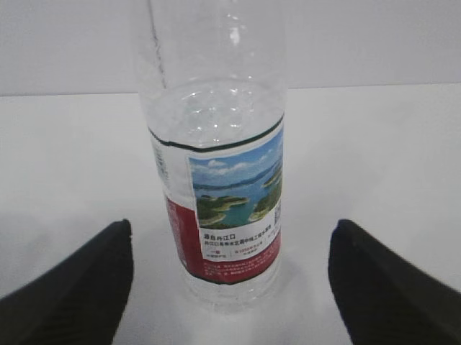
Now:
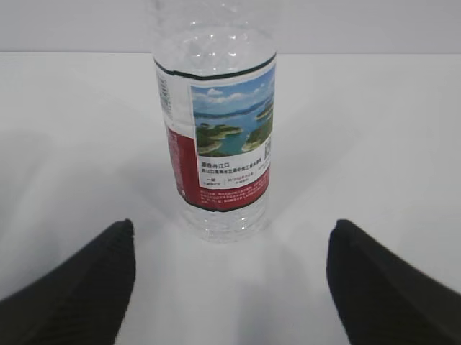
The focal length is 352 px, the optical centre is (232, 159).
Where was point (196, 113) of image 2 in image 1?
[196, 184]
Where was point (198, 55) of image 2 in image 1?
[197, 125]
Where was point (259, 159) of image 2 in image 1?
[269, 226]
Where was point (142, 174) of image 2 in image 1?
[143, 230]
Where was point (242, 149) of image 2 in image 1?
[249, 219]
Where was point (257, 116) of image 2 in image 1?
[265, 183]
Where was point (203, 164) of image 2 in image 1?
[206, 236]
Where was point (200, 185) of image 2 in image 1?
[203, 257]
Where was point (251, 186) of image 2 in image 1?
[261, 255]
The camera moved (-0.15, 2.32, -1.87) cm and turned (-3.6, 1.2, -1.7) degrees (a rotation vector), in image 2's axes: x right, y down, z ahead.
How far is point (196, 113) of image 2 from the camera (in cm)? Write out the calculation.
Same point in image 1: (196, 184)
Lens distortion: small
With the camera's turn undone = (196, 184) rotated by (3.6, -1.2, 1.7) degrees = (188, 161)
Disparity in y = 161 - 113 = 48 px
Pixels from centre = 161 - 159 = 2 px
Depth = (focal length * move down - pixels from centre * move ahead) / disparity = (352 * 2.32 - 2 * (-1.87)) / 48 = (816.64 - (-3.74)) / 48 = 820.38 / 48 = 17.1 cm
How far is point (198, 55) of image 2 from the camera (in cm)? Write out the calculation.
Same point in image 1: (197, 125)
Lens distortion: small
With the camera's turn undone = (197, 125) rotated by (3.6, -1.2, 1.7) degrees = (191, 101)
Disparity in y = 101 - 55 = 46 px
Pixels from centre = 101 - 159 = -58 px
Depth = (focal length * move down - pixels from centre * move ahead) / disparity = (352 * 2.32 - (-58) * (-1.87)) / 46 = (816.64 - 108.46) / 46 = 708.18 / 46 = 15.4 cm
